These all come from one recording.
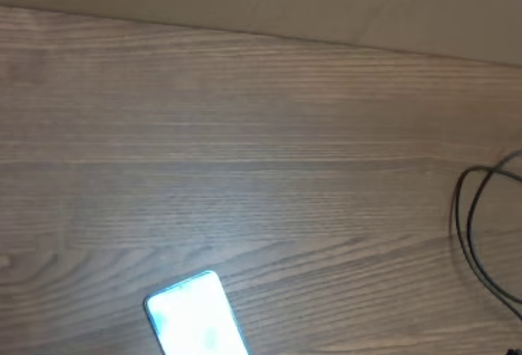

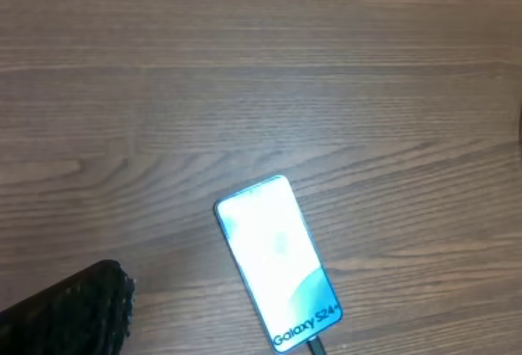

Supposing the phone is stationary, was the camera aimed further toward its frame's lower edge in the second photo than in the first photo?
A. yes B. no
A
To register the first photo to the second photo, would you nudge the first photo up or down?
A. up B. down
A
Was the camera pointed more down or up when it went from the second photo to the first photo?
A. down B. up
B
